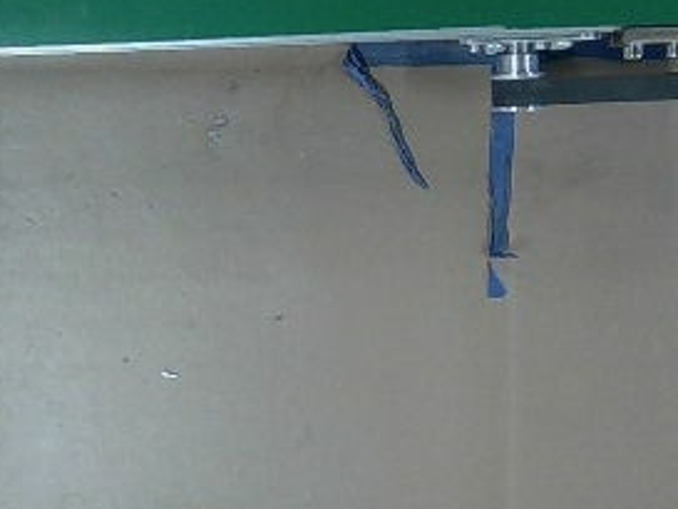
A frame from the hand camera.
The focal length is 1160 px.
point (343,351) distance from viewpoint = 49.1 cm.
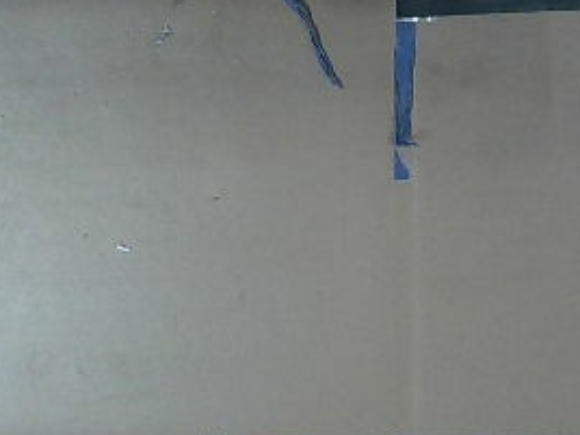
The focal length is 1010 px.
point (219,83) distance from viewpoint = 48.9 cm.
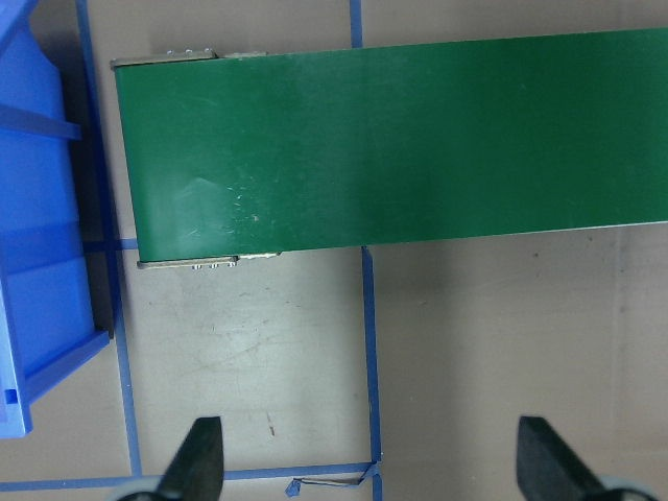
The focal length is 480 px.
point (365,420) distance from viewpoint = 48.1 cm.
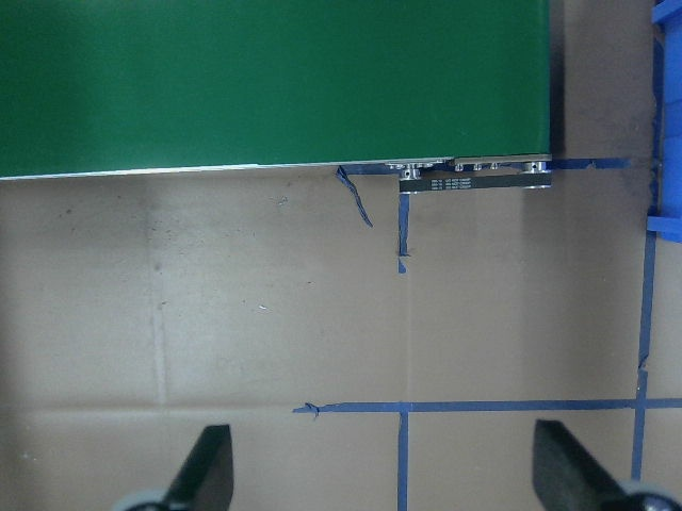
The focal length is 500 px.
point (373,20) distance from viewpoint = 39.4 cm.
